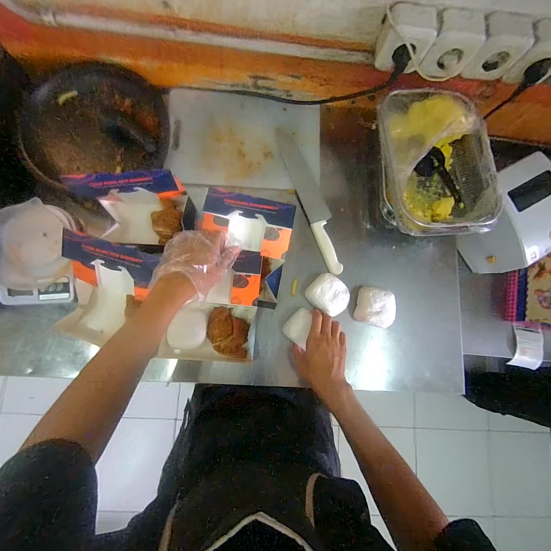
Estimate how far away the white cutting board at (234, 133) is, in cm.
62.2
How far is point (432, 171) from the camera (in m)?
0.515
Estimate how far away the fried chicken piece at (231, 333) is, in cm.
54.7
